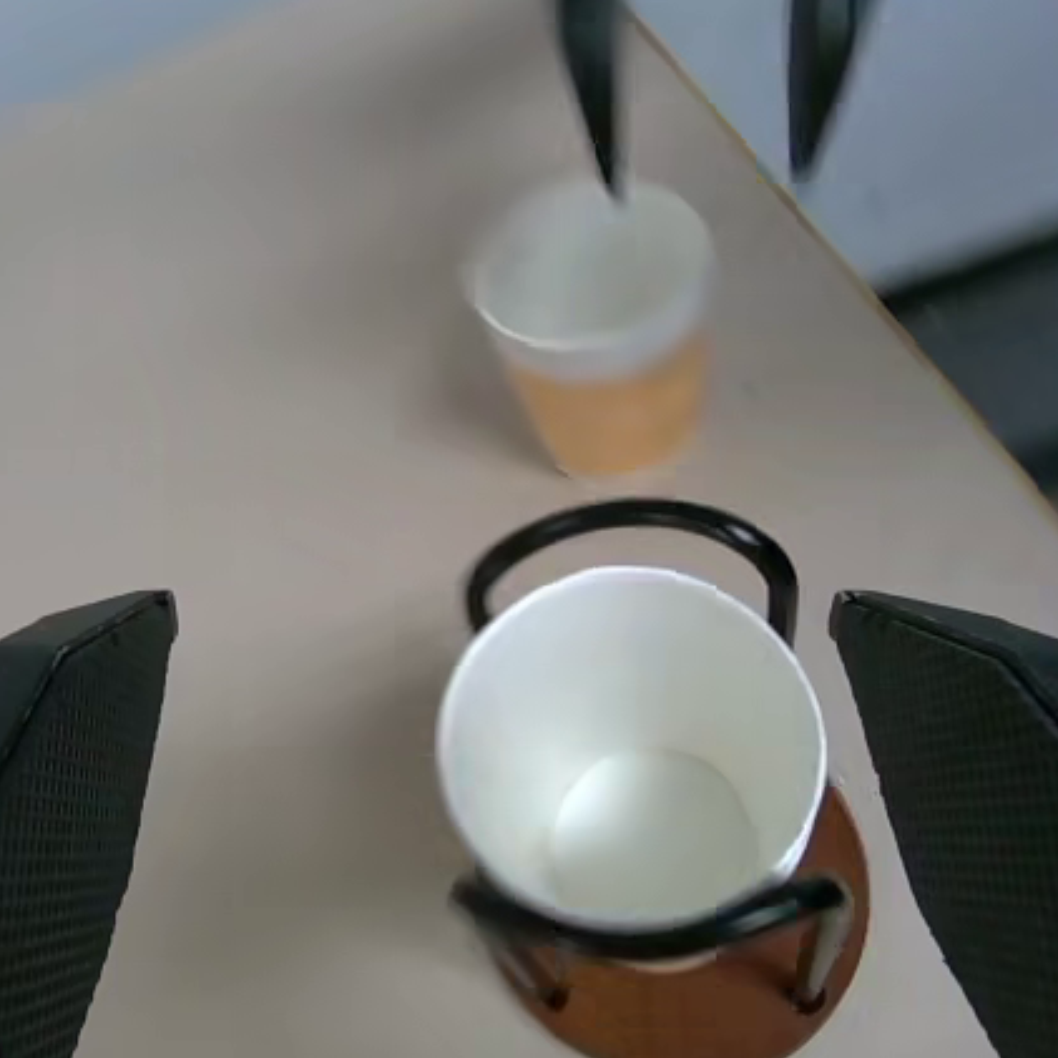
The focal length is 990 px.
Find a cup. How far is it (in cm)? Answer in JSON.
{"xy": [586, 282], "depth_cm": 32.2}
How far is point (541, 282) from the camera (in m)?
0.320
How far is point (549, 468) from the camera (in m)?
0.362
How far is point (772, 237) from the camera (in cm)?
39.2
